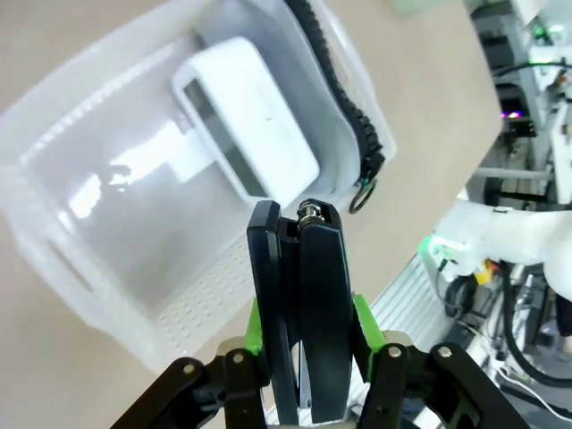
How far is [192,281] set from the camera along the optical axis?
0.290 m

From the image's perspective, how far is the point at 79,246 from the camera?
0.232 metres

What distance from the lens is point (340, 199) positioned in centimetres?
27.3

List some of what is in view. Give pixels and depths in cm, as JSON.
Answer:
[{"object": "slim black bar", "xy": [299, 268], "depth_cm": 11.1}]

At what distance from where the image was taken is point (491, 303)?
2.589ft

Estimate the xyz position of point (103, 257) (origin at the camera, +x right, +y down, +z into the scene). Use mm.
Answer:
(-156, 33, 245)

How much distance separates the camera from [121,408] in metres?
0.263

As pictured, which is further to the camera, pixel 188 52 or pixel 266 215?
pixel 188 52

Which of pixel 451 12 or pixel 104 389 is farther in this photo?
pixel 451 12

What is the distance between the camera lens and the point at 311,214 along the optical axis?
4.54 inches

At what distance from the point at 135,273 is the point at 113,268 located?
2.1 centimetres

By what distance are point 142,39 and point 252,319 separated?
20.8cm

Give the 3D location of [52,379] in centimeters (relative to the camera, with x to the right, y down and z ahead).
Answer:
(-22.3, 15.3, 22.5)

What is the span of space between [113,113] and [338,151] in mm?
189

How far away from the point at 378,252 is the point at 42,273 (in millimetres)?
381

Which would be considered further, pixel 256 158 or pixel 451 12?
pixel 451 12

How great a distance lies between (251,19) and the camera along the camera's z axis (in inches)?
8.36

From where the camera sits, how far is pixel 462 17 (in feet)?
1.579
